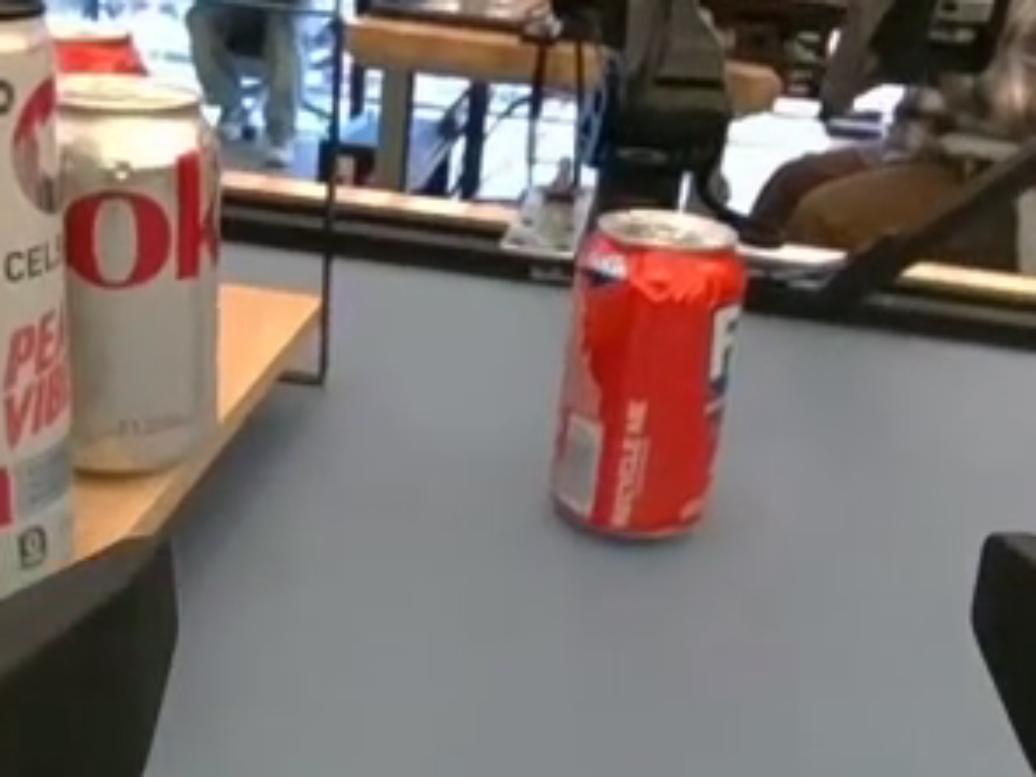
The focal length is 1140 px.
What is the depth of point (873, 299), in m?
0.791
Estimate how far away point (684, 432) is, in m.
0.450
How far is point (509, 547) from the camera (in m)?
0.455
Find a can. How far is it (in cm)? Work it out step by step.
Position in the image: (649, 376)
Opposite edges: (566, 365), (726, 384)
Span in the image = sqrt((726 - 566)^2 + (384 - 365)^2) = 161 px
Real span: about 6.3 cm
Depth = focal length * real span / span in the image = 1140 * 6.3 / 161 = 44.6 cm
